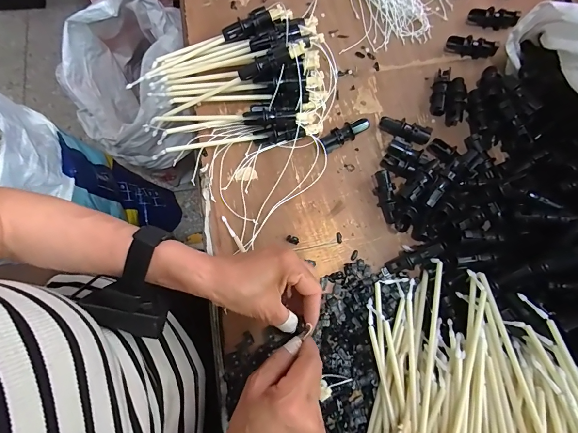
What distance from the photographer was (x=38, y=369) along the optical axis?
19.2 centimetres

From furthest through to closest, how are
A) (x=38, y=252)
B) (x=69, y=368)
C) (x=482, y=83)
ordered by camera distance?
(x=482, y=83)
(x=38, y=252)
(x=69, y=368)

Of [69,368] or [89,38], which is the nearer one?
[69,368]

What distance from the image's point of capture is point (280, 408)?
26.0cm

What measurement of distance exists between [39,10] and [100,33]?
86.4 cm

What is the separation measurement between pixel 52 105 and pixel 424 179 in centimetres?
128.3

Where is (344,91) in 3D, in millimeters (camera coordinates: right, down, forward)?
(77, -174, 465)

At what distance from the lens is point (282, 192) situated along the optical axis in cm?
42.9

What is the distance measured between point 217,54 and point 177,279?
1.018ft

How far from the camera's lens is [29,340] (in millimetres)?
197

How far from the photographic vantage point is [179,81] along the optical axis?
43.8 centimetres

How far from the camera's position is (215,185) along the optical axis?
427mm

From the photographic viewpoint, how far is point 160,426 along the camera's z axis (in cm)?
31.4

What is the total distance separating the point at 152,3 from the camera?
1.951ft

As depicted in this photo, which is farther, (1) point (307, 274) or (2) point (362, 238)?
(2) point (362, 238)

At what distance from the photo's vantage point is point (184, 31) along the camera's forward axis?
0.47 metres

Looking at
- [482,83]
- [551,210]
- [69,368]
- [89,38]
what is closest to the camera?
[69,368]

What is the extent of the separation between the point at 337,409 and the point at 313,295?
0.15 m

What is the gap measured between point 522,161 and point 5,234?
21.84 inches

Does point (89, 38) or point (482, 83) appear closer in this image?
point (482, 83)

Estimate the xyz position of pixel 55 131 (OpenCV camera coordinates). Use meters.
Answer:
(-0.447, -0.162, 0.639)

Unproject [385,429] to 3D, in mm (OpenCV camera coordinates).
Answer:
(101, 223, 348)

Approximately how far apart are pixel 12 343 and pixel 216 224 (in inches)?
9.52
